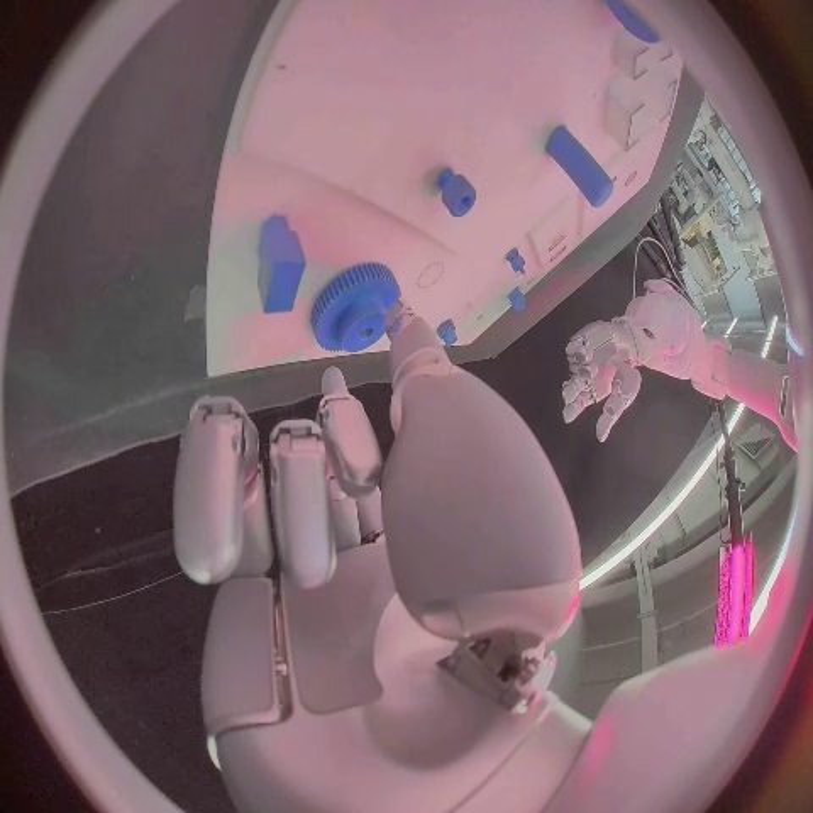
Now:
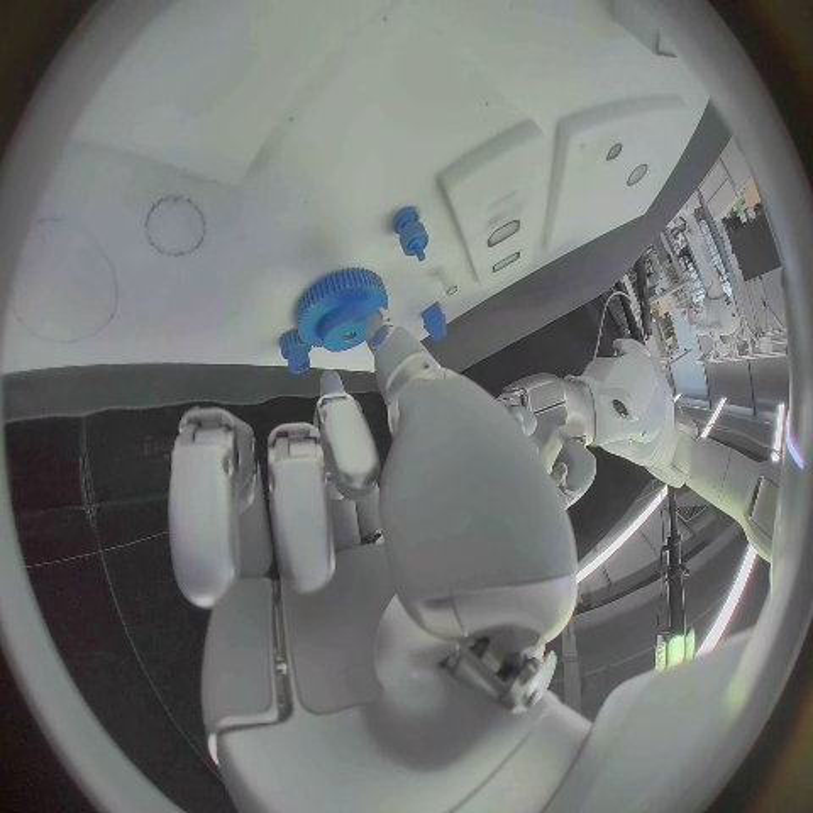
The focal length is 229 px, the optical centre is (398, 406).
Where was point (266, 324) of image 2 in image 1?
[436, 319]
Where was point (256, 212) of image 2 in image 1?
[460, 265]
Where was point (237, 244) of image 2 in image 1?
[447, 280]
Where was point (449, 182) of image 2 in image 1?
[533, 234]
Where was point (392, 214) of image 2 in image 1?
[506, 253]
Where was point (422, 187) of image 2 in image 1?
[520, 238]
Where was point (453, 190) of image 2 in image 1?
[534, 237]
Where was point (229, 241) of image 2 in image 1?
[445, 279]
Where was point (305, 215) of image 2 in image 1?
[476, 263]
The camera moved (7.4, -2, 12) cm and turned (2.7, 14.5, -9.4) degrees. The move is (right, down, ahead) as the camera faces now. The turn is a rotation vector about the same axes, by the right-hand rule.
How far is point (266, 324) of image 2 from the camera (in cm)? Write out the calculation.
In image 1: (436, 319)
Lens distortion: too large to triangulate
Depth ~ 12.8 cm
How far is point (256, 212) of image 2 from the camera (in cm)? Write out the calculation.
In image 1: (460, 265)
Lens distortion: too large to triangulate
Depth ~ 6.5 cm
